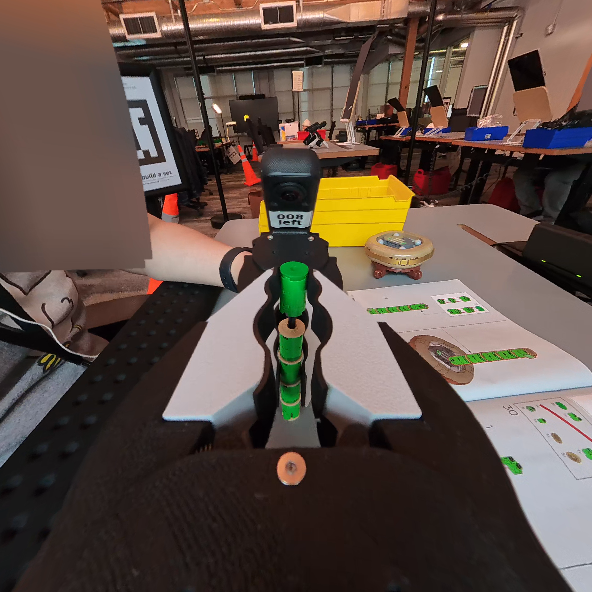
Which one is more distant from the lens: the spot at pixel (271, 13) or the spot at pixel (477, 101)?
the spot at pixel (271, 13)
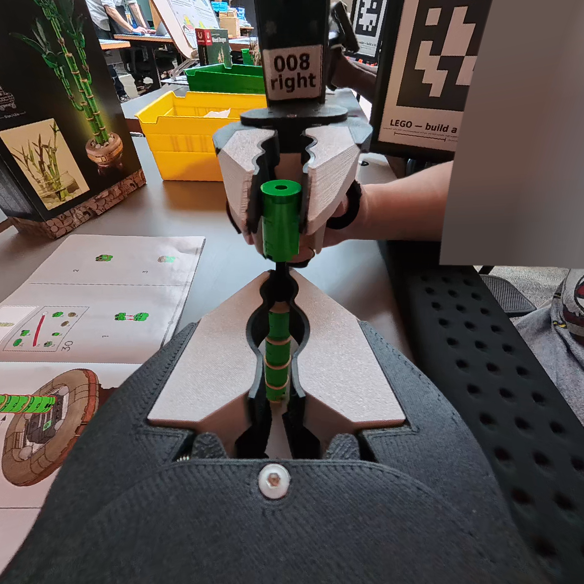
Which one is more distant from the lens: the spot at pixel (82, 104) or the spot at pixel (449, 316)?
the spot at pixel (82, 104)
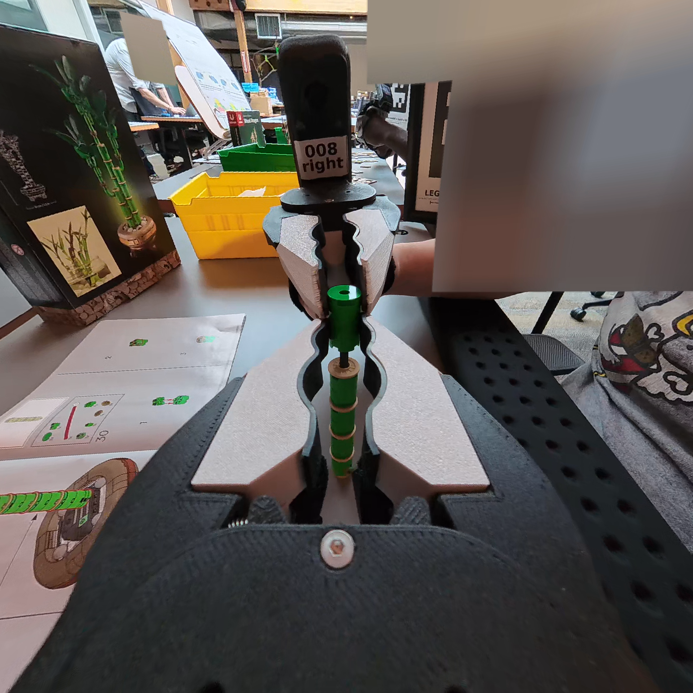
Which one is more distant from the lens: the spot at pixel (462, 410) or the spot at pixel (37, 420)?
the spot at pixel (37, 420)
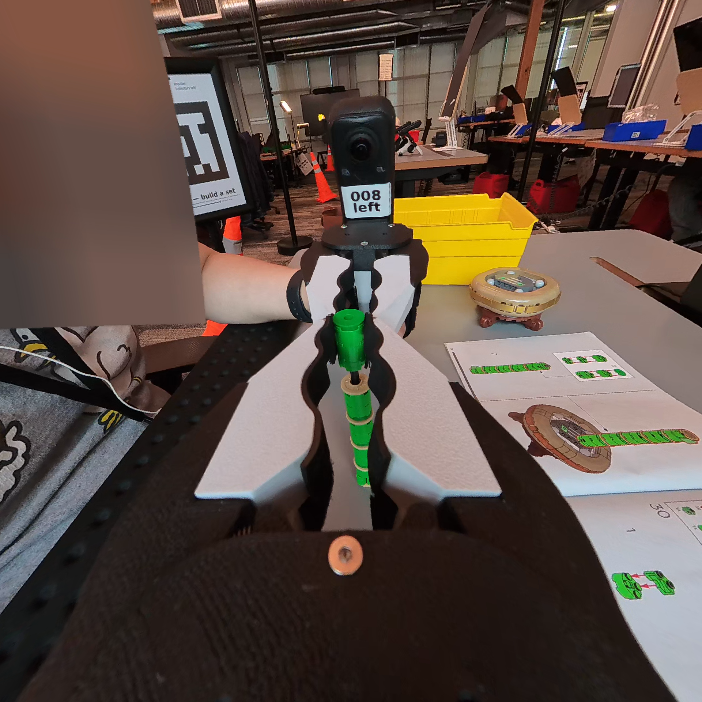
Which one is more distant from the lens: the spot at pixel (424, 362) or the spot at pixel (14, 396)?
the spot at pixel (14, 396)
